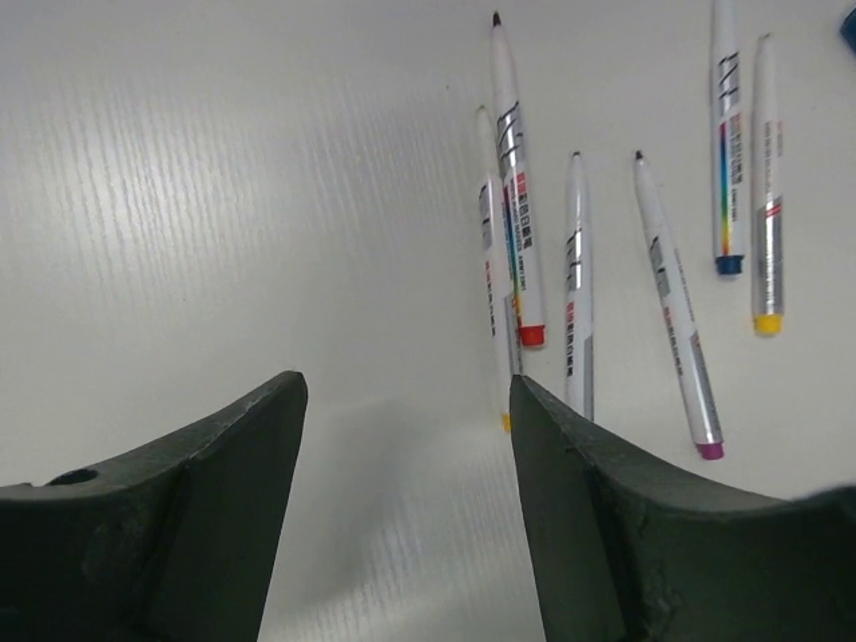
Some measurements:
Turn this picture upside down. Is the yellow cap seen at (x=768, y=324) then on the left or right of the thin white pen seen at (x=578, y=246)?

left

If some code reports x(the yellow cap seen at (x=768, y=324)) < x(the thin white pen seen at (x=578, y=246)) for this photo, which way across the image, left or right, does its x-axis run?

left

